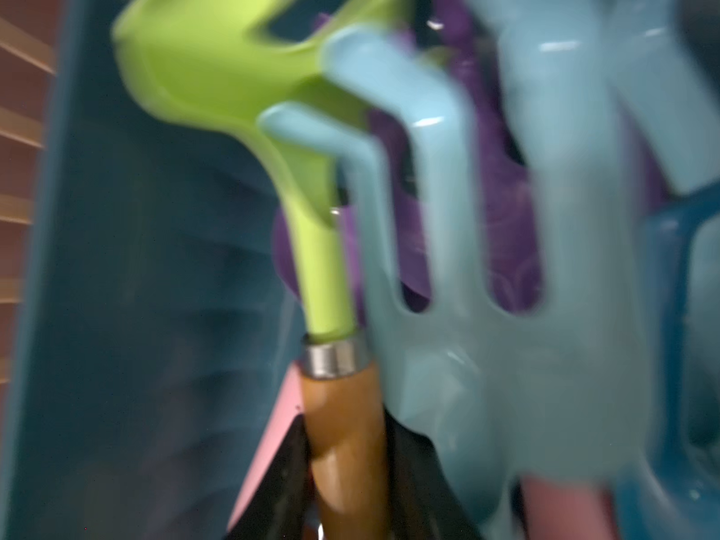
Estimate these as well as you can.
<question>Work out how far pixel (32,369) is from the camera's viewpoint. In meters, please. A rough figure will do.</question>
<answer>Approximately 0.06 m.</answer>
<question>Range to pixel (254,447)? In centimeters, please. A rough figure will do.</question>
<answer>It's about 12 cm away.</answer>
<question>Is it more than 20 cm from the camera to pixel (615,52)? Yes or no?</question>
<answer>No.</answer>
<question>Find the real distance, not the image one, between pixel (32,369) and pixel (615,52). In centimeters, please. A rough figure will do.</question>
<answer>Somewhere around 15 cm.</answer>
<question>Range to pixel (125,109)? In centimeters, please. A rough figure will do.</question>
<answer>That's 7 cm.</answer>
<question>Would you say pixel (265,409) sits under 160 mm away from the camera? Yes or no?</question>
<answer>Yes.</answer>
